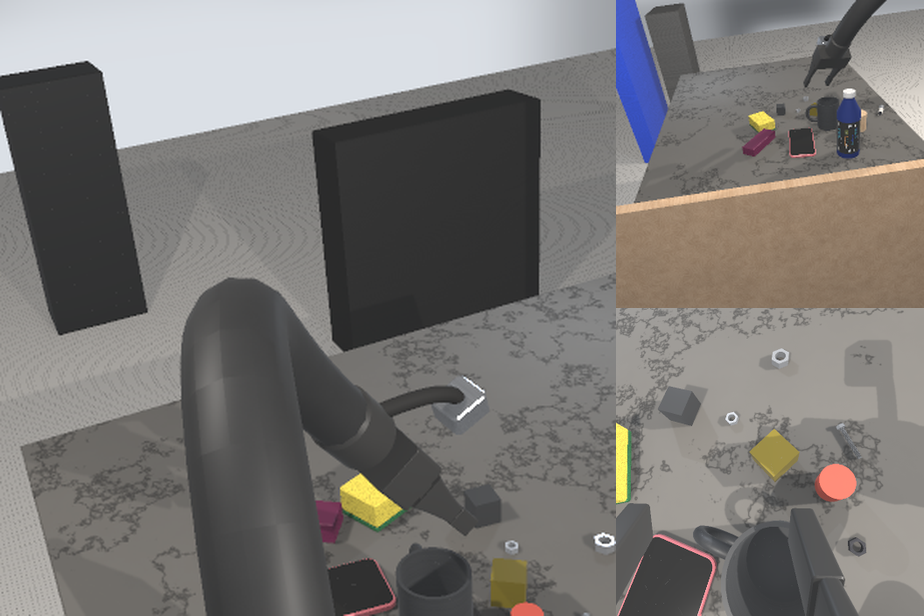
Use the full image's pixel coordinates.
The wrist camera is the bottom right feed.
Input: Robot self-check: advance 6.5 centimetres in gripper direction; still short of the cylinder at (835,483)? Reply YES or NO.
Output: YES
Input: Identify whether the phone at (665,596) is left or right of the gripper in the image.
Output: left
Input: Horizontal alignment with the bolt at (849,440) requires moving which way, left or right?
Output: right
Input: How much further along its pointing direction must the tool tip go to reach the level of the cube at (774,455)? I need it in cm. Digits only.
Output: 11.1
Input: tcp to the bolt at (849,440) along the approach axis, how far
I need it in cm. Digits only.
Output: 13.5
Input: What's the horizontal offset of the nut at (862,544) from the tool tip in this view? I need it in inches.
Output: 4.4 right
